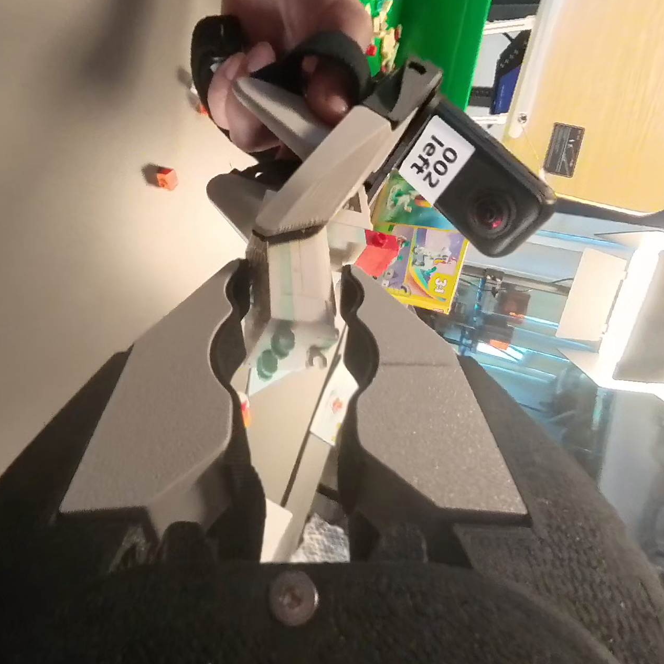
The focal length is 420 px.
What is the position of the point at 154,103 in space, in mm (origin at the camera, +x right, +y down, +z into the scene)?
(-98, -126, 215)

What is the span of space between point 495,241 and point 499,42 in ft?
10.023

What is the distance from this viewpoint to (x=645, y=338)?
0.588 metres

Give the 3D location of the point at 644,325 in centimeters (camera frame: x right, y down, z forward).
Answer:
(39.9, -1.2, 58.4)

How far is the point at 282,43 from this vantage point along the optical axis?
19.6 centimetres

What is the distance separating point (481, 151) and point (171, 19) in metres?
0.179

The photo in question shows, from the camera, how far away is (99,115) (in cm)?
18.9

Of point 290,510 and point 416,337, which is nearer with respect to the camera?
point 416,337

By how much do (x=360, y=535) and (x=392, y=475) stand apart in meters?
0.687

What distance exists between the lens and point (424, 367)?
0.093 meters

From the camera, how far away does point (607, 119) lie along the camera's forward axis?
1.903 feet

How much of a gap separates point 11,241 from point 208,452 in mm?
164

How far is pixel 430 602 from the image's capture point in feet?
0.174

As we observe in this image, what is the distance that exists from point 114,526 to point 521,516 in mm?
60

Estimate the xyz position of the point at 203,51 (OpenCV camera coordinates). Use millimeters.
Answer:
(-61, -133, 186)

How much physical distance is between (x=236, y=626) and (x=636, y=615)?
0.160 feet

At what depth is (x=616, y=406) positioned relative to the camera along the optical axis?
4764 millimetres

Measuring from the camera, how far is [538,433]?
0.263ft

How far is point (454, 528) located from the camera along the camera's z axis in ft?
0.216
